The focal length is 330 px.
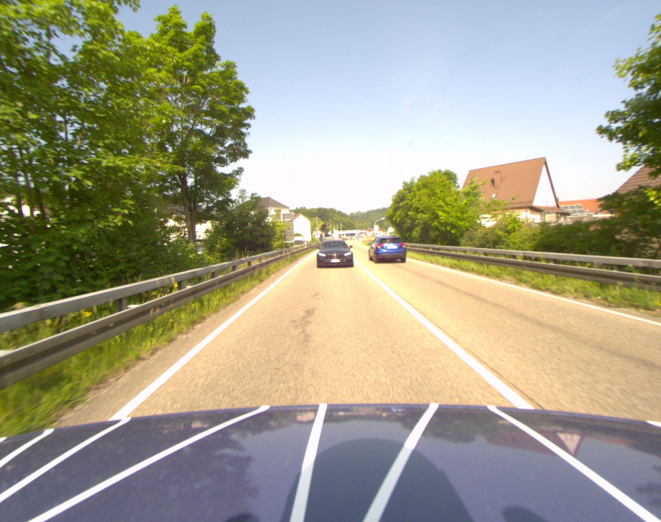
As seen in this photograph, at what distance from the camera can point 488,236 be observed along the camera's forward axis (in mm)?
16341

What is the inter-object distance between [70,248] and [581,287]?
11348mm

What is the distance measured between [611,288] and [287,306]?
23.4 ft

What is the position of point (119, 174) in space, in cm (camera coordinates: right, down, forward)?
(-360, -148, 542)

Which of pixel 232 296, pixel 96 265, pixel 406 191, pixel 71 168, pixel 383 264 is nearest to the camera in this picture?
pixel 71 168

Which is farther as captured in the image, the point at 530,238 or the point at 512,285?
the point at 530,238

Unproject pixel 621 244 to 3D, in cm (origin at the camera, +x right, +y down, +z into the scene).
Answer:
(914, -53, 1048)

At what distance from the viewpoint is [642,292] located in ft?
21.0

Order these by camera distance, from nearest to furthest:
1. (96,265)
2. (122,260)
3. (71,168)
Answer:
(71,168)
(96,265)
(122,260)

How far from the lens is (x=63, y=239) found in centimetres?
589

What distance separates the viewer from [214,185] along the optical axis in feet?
47.8

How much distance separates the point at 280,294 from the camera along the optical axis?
1002 centimetres

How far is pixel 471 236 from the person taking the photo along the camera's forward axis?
18.5 meters

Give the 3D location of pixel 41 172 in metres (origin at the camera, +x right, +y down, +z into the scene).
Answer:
(-5.16, -1.57, 5.65)

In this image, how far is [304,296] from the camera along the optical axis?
956 cm

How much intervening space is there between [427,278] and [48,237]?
11058 mm

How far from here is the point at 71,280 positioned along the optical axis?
5879 mm

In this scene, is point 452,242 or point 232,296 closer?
point 232,296

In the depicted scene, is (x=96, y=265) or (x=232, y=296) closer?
(x=96, y=265)

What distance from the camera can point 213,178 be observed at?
14.0 meters

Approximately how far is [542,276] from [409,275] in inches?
197

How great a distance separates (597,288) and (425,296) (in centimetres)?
405

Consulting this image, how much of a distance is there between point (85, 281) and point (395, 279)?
9.44 metres
